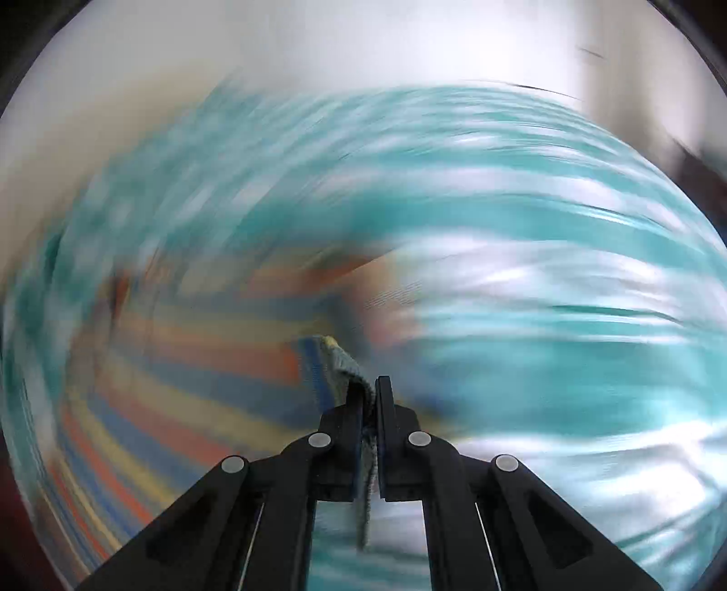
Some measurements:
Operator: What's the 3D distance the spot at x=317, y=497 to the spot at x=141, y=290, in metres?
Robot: 0.402
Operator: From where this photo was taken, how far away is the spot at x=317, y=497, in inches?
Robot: 2.6
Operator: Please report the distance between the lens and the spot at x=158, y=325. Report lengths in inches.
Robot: 10.0
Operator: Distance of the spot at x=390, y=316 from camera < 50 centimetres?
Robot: Yes
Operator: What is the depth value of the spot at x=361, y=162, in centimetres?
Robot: 39.2
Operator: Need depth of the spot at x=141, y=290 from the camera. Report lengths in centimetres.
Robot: 30.4
